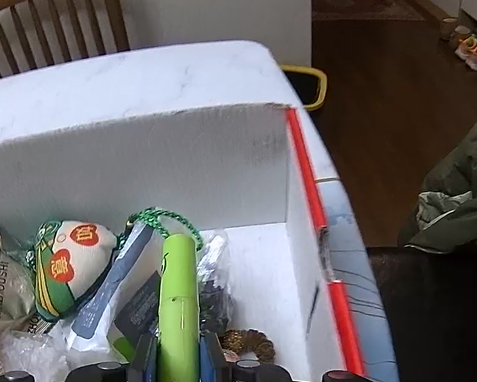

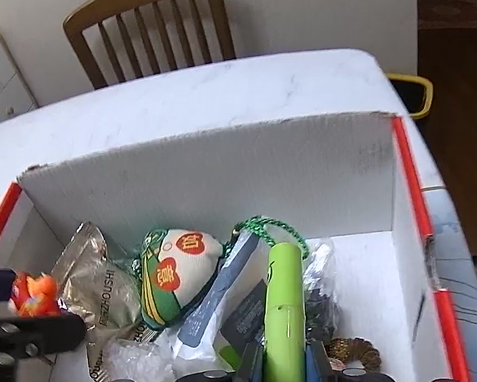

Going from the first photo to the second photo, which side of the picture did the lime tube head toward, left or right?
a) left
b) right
b
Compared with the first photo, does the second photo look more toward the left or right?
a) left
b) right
a
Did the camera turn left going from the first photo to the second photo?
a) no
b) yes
b
